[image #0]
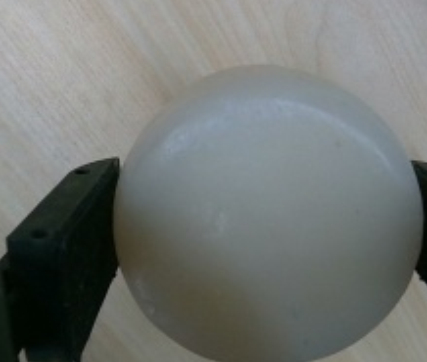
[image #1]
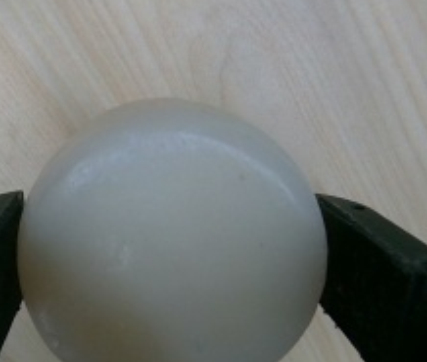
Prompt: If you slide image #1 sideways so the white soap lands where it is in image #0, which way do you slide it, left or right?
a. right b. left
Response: a.

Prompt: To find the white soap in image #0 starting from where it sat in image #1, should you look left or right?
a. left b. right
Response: b.

